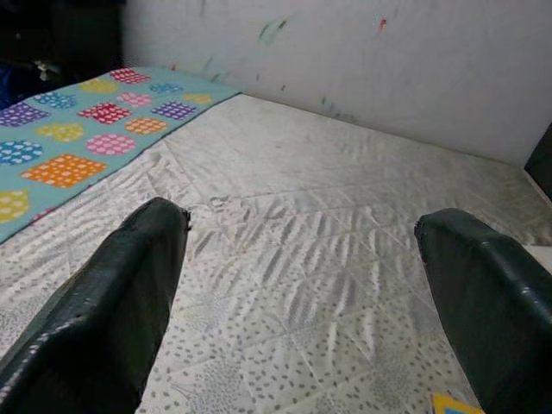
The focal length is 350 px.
Q1. How far from the camera would you say the spot at (379,141) is?
[1] 799 millimeters
[2] 1360 millimeters
A1. [2]

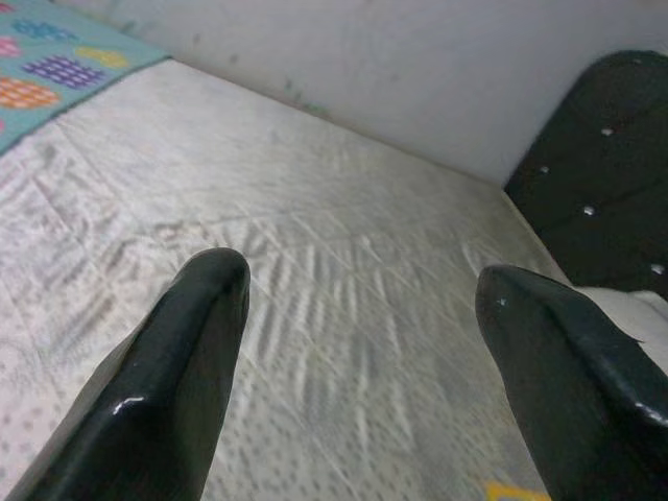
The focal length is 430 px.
Q2. How far from the camera would you say the spot at (623,123) is?
[1] 1119 millimeters
[2] 663 millimeters
A2. [1]

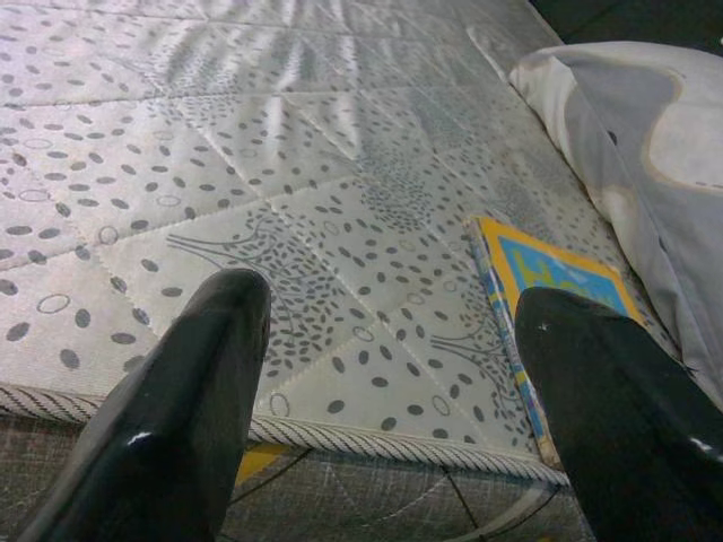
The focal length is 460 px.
Q3. How far from the camera would you say the spot at (338,359) is?
[1] 115 millimeters
[2] 227 millimeters
A3. [2]

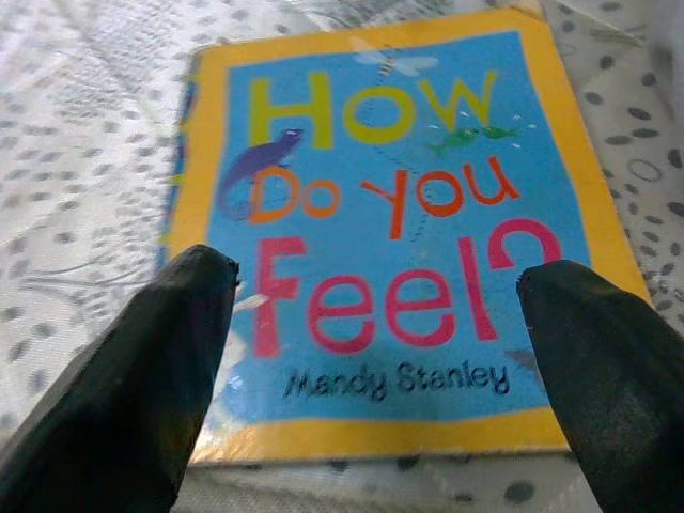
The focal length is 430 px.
Q4. How far from the camera would you say the spot at (348,354) is?
[1] 70 millimeters
[2] 141 millimeters
[3] 35 millimeters
[4] 17 millimeters
A4. [2]

